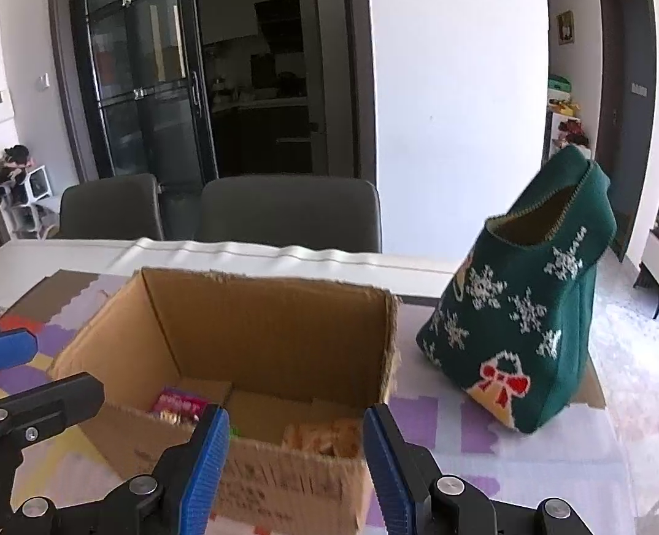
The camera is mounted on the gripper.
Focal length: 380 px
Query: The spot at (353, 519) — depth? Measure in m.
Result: 0.194
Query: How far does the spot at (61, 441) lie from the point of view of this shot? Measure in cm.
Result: 30.7
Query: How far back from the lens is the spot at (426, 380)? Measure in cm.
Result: 39.2
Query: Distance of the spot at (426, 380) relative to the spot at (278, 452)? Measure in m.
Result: 0.266
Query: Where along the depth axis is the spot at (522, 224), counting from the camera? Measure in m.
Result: 0.299
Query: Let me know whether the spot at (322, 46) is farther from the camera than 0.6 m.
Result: yes
